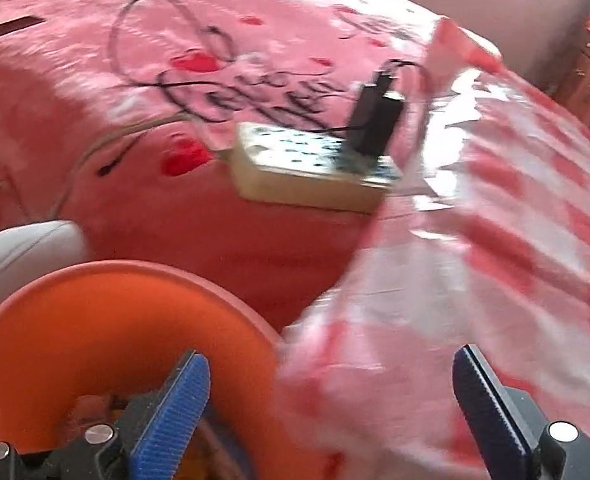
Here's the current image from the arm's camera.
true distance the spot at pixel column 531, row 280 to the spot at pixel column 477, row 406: 16.2 cm
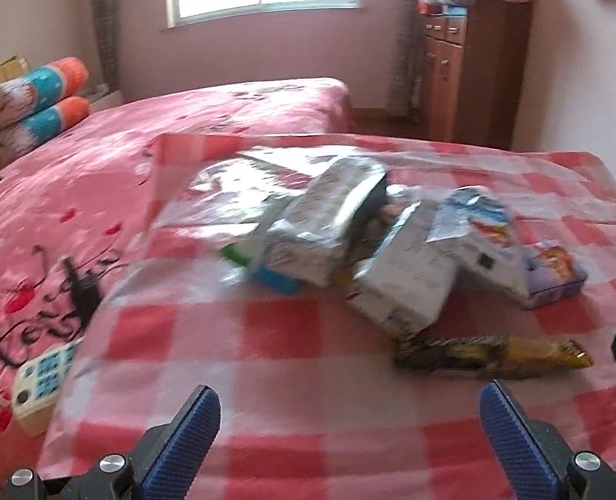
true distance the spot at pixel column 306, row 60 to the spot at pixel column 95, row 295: 246.9 cm
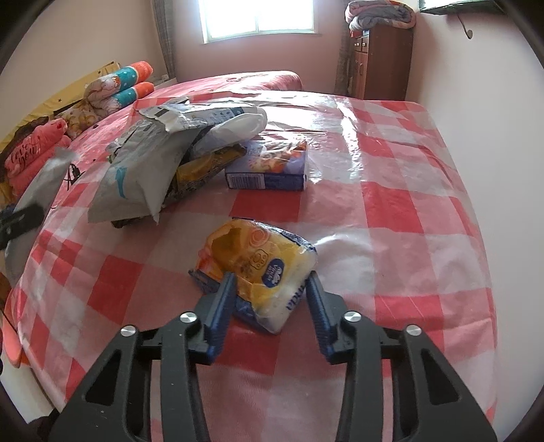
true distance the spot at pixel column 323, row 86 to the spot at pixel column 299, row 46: 58.0 cm
